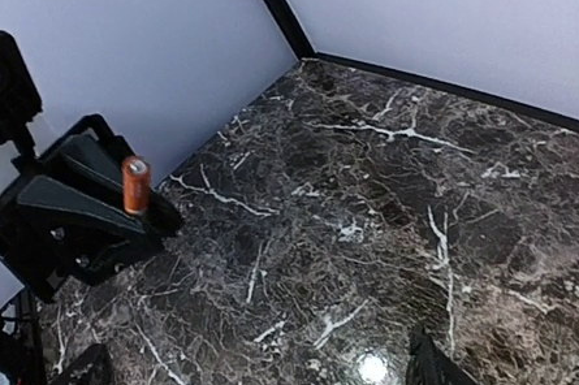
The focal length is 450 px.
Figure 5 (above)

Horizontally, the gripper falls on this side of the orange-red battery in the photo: right
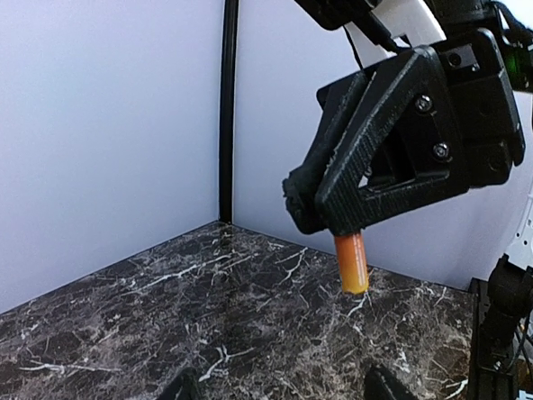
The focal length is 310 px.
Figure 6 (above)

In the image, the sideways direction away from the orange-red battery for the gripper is left.
